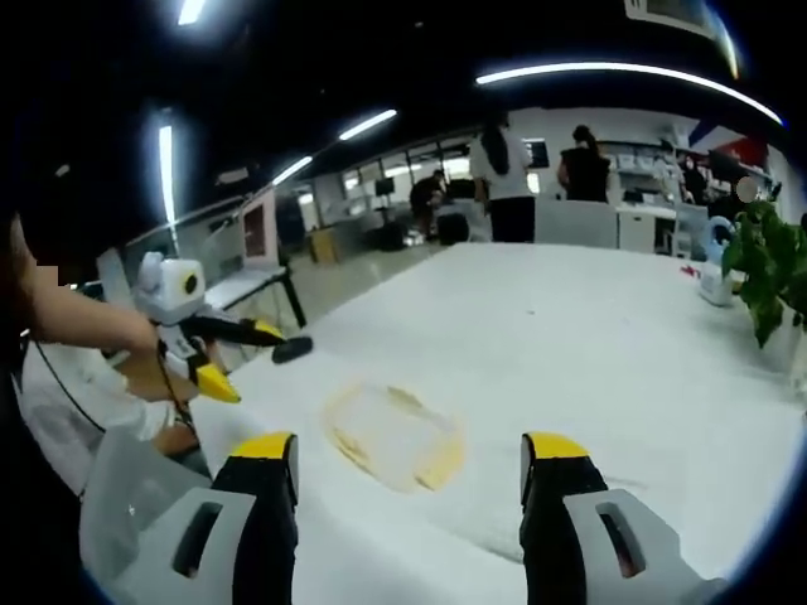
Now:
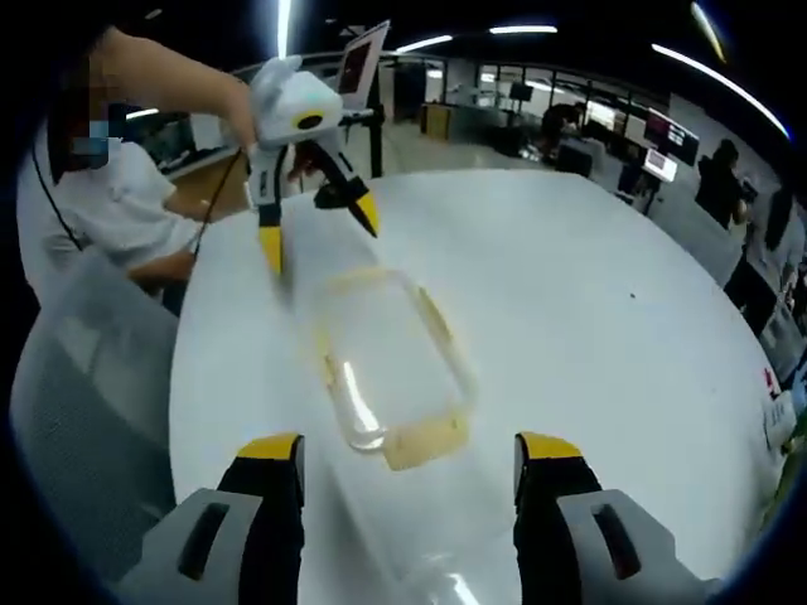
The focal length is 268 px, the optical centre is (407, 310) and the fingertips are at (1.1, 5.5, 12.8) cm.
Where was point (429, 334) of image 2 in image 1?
[404, 410]
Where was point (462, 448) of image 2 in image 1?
[462, 461]
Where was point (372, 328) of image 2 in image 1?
[368, 422]
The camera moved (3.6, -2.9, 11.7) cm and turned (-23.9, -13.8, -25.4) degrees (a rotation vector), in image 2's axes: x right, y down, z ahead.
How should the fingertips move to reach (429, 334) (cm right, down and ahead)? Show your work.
In image 1: (404, 410)
Lens distortion: too large to triangulate
Depth by eye ≈ 24.8 cm
Right of the camera = (x − centre x) × depth / focal length = (429 − 407) × 24.8 / 268 = 2.0 cm
Down from the camera = (y − centre y) × depth / focal length = (334 − 310) × 24.8 / 268 = 2.2 cm
Offset = (right, down, depth) − fingertips = (2.0, 2.2, 24.8) − (1.1, 5.5, 12.8) = (0.9, -3.3, 12.0) cm
If I closed now, would that point be between the fingertips? no
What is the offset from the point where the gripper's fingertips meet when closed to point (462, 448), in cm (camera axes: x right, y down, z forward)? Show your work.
In image 1: (462, 461)
Lens distortion: too large to triangulate
Depth by eye ≈ 17.7 cm
Right of the camera ≈ 4.0 cm
Down from the camera ≈ 10.2 cm
Offset = (right, down, depth) − fingertips = (4.0, 10.2, 17.7) − (1.1, 5.5, 12.8) = (2.9, 4.7, 4.9) cm
If I closed now, would that point be between the fingertips? no
